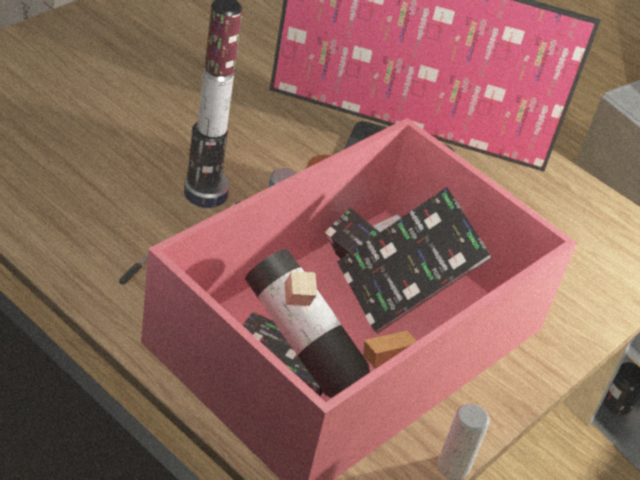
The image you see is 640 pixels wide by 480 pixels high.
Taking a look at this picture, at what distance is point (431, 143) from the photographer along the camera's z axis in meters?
2.185

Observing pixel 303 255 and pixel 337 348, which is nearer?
pixel 337 348

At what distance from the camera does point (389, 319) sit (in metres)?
2.050

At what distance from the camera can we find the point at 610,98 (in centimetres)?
272.1

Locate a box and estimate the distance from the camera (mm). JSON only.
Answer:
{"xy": [386, 347], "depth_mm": 1936}

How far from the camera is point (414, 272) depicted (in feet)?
6.774

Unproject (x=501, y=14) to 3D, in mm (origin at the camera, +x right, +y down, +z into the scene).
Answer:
(330, -411, 2201)

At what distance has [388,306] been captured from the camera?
206.1 cm

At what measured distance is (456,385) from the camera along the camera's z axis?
6.690ft

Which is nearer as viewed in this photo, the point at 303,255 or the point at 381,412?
the point at 381,412

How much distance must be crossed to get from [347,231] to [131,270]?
38.8cm

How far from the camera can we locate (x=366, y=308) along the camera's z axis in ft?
6.819

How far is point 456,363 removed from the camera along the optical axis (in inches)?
77.60

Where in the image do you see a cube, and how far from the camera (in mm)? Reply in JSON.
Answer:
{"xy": [300, 288], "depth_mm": 1911}

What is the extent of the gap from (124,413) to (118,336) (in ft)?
1.778

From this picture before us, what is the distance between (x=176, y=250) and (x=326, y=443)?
39.4 centimetres

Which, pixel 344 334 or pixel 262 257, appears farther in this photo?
pixel 262 257

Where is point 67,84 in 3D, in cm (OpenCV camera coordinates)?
(-52.1, -32.1, 249.3)

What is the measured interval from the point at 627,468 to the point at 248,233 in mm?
1469
